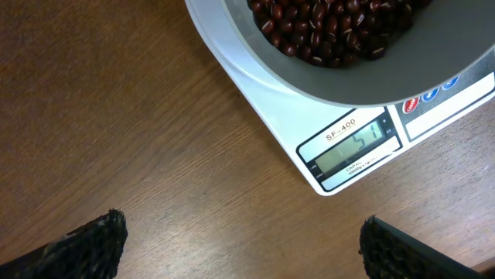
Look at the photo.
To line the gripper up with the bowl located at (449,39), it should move 8.7 centimeters to the right and 6.4 centimeters up.
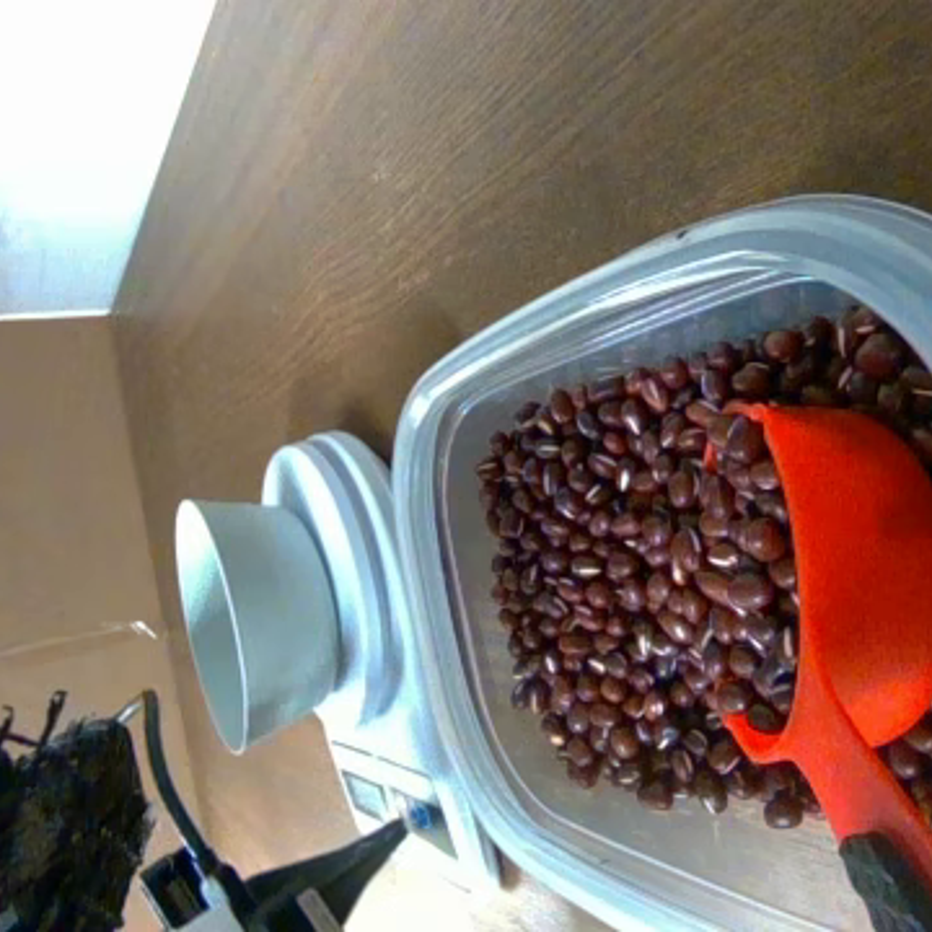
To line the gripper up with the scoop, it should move 4.5 centimeters to the right and 1.4 centimeters up.
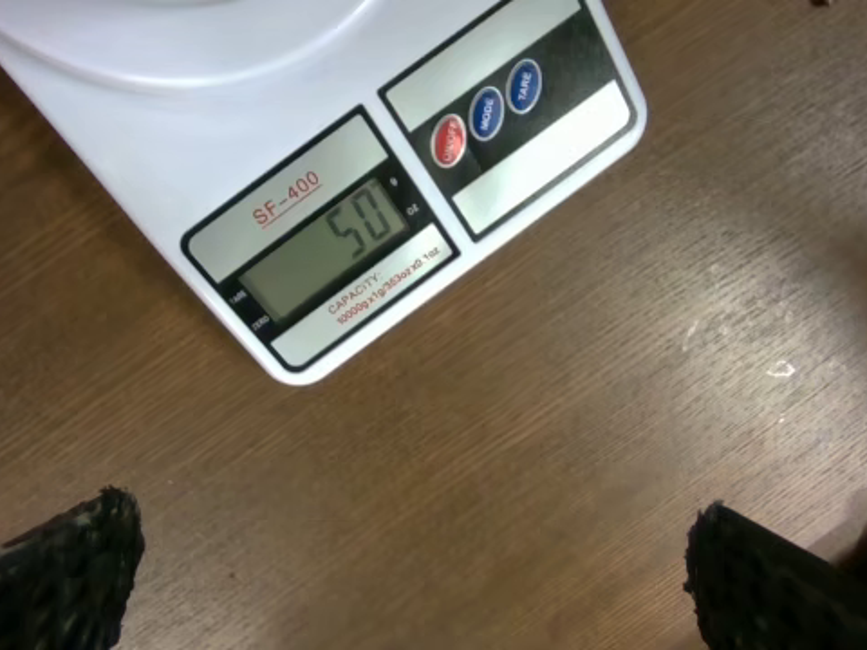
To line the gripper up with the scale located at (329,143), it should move 2.8 centimeters to the left and 4.5 centimeters up.
